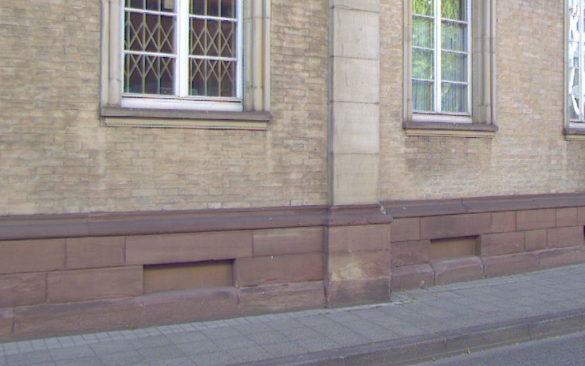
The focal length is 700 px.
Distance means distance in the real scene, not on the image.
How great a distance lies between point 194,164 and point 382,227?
2179 mm

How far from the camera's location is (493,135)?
8.67 m

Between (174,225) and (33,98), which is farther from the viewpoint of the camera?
(174,225)

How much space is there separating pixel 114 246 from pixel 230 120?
58.3 inches

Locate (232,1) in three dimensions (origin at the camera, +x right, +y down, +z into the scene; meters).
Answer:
(-0.57, -1.67, 6.69)

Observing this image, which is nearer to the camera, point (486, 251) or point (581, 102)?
point (486, 251)

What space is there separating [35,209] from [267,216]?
2.02 meters

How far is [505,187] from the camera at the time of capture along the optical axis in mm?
8867

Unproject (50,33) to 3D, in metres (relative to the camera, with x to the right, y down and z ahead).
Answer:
(-1.98, -1.19, 5.86)

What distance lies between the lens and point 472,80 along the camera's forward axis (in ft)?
28.3

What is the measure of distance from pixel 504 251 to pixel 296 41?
3.91m

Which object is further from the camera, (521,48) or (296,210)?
(521,48)

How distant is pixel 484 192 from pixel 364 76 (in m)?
2.54

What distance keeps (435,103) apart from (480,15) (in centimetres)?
125

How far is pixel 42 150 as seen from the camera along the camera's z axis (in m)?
5.87

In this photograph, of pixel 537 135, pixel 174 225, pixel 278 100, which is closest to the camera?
pixel 174 225

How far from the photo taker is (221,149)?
6510 mm

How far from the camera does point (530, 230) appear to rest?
903cm

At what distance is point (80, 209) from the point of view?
601 centimetres

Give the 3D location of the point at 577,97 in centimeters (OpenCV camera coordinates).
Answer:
(421, -120, 1005)

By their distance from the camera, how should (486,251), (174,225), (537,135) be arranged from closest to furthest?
1. (174,225)
2. (486,251)
3. (537,135)

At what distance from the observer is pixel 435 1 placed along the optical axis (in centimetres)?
874

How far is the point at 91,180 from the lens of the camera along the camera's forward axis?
604cm
